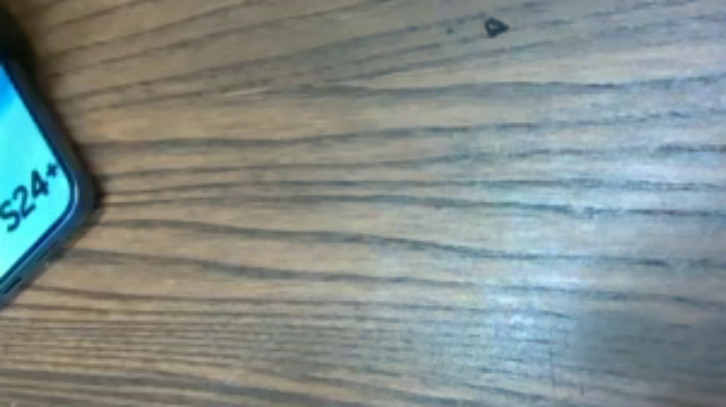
Is it more than 10cm from the camera to point x=336, y=111? Return a boolean.
Answer:
True
Is it more than 30cm from the camera to point x=652, y=340? Return a boolean.
Answer:
False
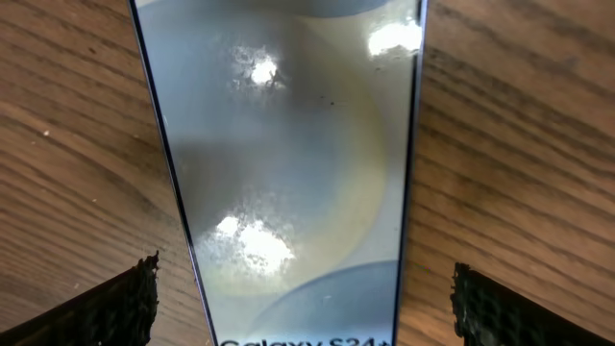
Is it more than 4cm from the camera to point x=471, y=110? Return a boolean.
Answer:
True
Is it more than 16cm from the camera to point x=283, y=32? Return a boolean.
Answer:
False
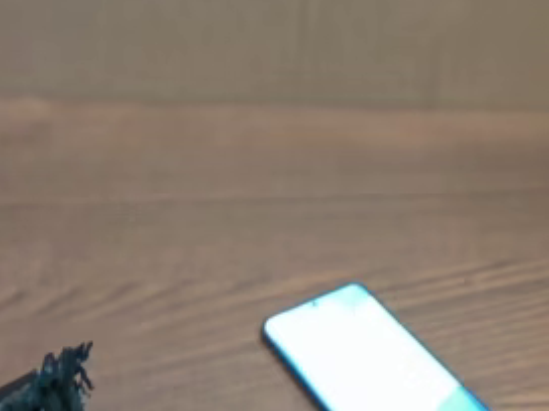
Is it more than 30cm from the camera to point x=402, y=174? Return a boolean.
Answer:
True
Is it more than 70cm from the camera to point x=515, y=240? Return a boolean.
Answer:
False
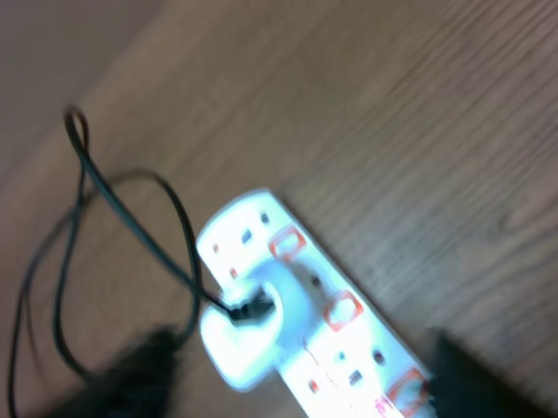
Is it more than 60cm from the camera to point x=80, y=238? Return a boolean.
Answer:
False
Is it more than 11cm from the camera to point x=515, y=121? Return a boolean.
Answer:
True
